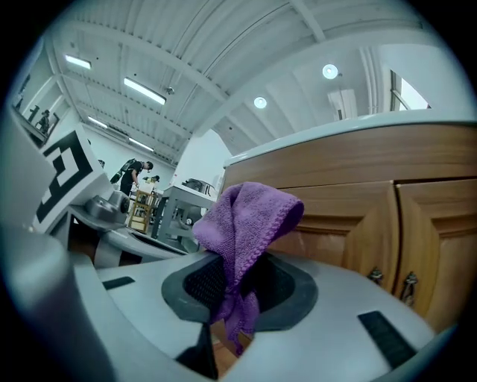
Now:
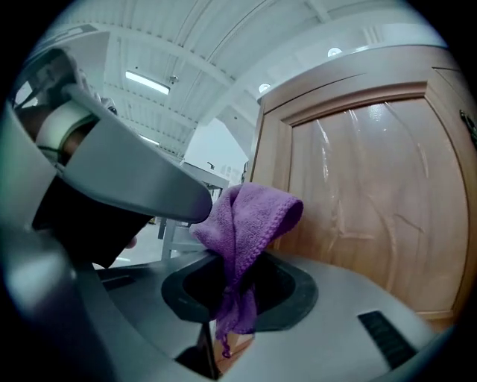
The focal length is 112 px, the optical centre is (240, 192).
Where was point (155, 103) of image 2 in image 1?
[151, 110]
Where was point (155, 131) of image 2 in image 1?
[150, 137]
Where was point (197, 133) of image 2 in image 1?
[192, 143]
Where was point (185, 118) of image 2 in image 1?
[180, 127]
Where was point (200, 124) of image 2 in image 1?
[194, 135]
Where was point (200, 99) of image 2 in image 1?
[196, 111]
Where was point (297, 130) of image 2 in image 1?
hidden
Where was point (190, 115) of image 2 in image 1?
[185, 125]
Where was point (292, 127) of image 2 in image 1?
hidden
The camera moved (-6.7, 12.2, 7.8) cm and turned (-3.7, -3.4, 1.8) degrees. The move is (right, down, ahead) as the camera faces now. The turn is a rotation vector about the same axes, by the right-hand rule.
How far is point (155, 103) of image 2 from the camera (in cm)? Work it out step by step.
Match in image 1: (151, 110)
Lens distortion: too large to triangulate
Depth ≈ 220.4 cm
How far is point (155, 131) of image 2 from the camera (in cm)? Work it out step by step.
Match in image 1: (150, 137)
Lens distortion: too large to triangulate
Depth ≈ 352.6 cm
